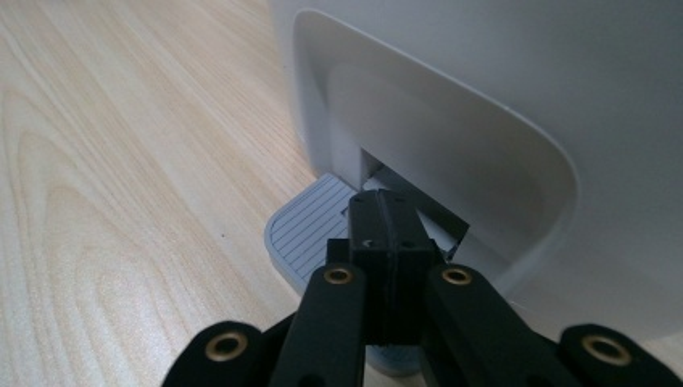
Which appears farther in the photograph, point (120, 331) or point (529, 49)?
point (120, 331)

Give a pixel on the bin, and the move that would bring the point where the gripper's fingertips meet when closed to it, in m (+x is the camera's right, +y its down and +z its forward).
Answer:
(484, 97), offset (0.014, -0.022, -0.057)

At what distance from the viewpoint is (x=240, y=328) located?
0.188 feet

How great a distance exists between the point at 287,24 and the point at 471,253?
0.238 feet

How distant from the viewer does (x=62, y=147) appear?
0.507ft

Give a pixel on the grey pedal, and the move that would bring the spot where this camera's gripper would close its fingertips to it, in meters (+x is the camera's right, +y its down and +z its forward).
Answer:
[311,224], offset (-0.019, 0.004, 0.008)

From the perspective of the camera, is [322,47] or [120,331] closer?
[322,47]

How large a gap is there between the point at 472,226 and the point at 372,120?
39 millimetres

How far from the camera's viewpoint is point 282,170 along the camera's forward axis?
0.147 meters

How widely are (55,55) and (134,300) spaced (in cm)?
17.2

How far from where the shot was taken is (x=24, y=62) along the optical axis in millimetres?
194

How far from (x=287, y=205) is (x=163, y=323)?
5.4cm

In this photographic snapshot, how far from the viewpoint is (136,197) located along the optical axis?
0.138 metres

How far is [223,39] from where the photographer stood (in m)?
0.208

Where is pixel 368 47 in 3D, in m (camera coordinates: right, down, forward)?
(0.005, -0.029, 0.070)

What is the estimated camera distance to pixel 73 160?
0.150 meters

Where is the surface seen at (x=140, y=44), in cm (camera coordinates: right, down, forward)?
(-11.9, -8.8, 20.6)

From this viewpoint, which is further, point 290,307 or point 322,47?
point 290,307

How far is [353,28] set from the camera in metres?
0.067
